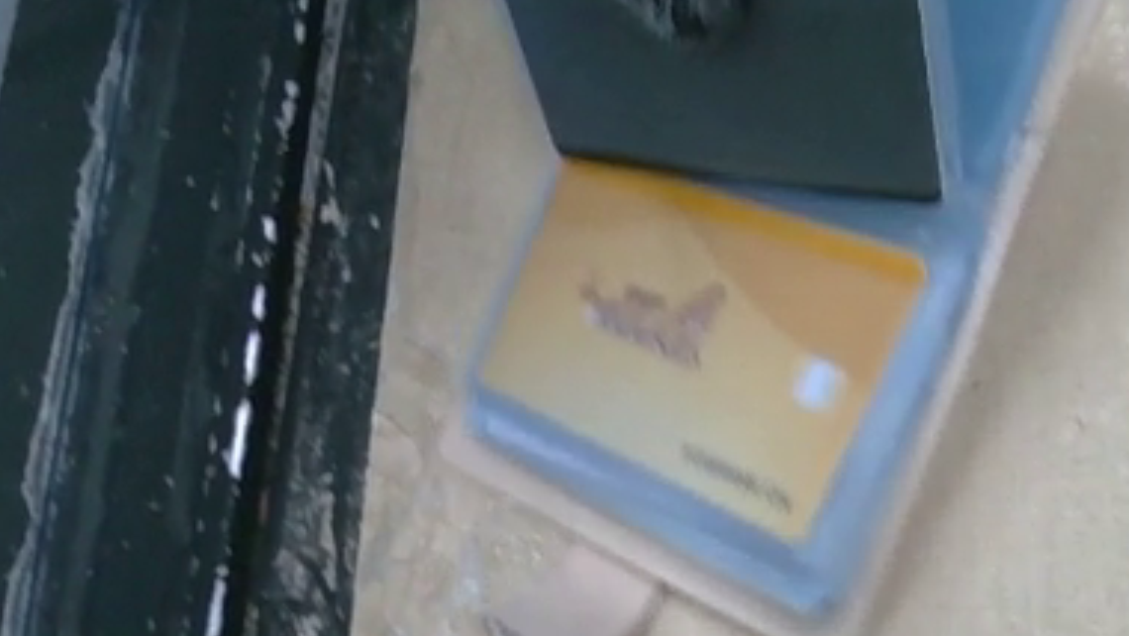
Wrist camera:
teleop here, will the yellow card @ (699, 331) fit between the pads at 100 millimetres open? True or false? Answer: True
